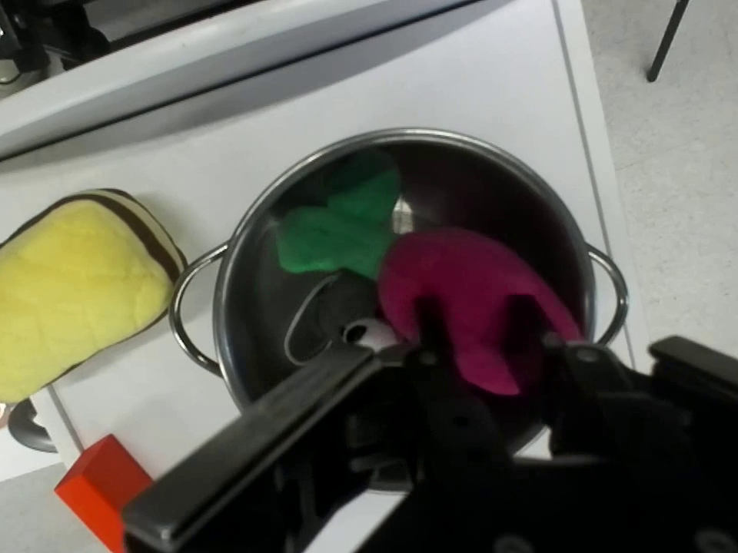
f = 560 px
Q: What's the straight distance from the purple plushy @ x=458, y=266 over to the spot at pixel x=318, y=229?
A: Roughly 5.7 centimeters in a straight line.
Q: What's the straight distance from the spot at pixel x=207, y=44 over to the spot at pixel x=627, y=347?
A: Roughly 19.9 centimeters in a straight line.
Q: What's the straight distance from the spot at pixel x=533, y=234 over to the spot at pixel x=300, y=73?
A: Roughly 10.4 centimeters in a straight line.
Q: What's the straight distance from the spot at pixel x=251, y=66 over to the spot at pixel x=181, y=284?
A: Roughly 7.9 centimeters in a straight line.
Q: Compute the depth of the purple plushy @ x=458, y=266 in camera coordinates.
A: The camera is 16.5 centimeters from the purple plushy @ x=458, y=266.
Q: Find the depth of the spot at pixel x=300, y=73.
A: Around 21.0 centimeters.
